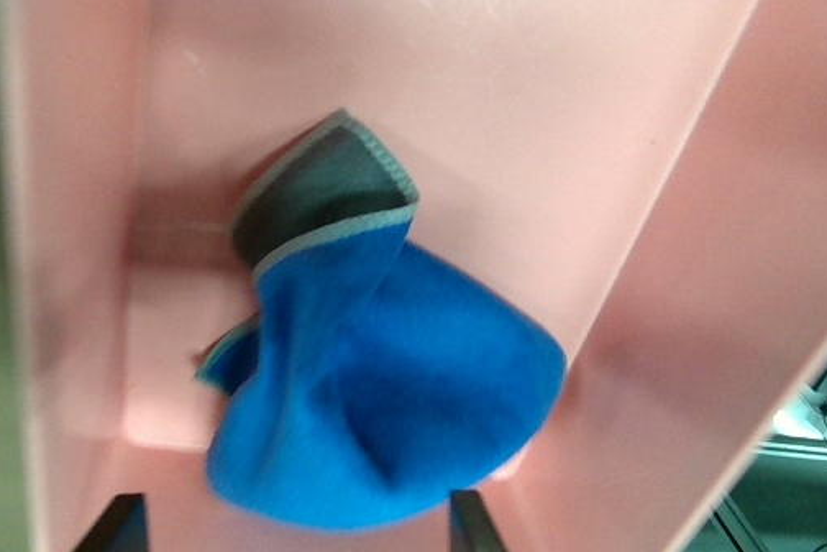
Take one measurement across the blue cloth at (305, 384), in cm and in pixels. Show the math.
Real span ≈ 14.1 cm
Opposite edges: (207, 472), (445, 262)
Span in the image = sqrt((445 - 207)^2 + (472 - 262)^2) = 317 px
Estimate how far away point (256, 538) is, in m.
0.301
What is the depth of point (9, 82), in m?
0.141
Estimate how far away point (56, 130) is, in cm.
16.5
